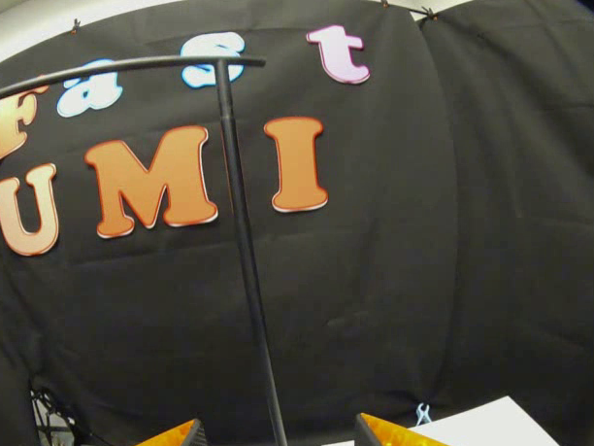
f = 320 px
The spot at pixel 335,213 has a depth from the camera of 95.2 cm.
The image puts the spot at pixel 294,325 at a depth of 91.9 cm.
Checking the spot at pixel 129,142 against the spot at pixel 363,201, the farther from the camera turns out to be the spot at pixel 363,201.
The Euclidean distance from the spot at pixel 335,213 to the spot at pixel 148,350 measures 78.2 cm.
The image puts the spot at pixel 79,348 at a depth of 78.1 cm.
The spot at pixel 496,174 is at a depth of 97.7 cm.
